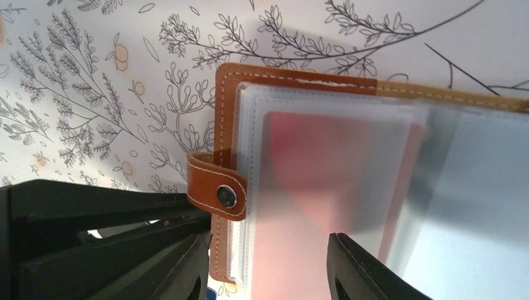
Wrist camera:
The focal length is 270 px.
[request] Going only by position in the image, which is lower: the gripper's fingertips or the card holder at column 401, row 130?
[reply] The gripper's fingertips.
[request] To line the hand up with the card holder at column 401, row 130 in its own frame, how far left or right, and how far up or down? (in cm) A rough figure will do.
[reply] Right: 4 cm; up: 4 cm.
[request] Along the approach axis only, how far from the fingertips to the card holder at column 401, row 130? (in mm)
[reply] Around 14 mm.
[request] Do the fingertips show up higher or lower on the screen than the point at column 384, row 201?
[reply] Lower.
